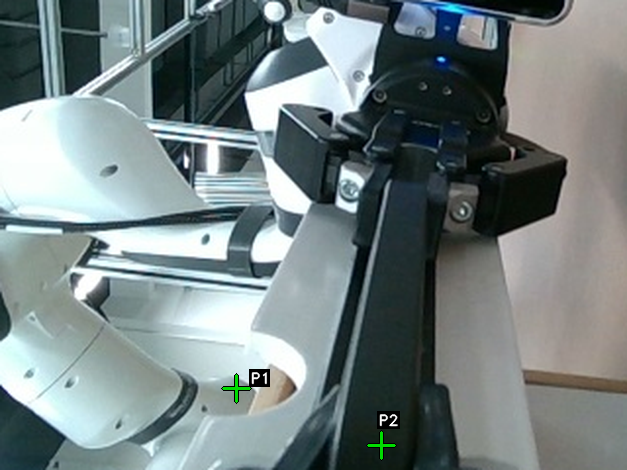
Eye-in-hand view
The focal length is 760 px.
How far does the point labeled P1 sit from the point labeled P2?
30.8 inches
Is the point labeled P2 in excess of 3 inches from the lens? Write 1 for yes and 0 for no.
1
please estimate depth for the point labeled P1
35.5 inches
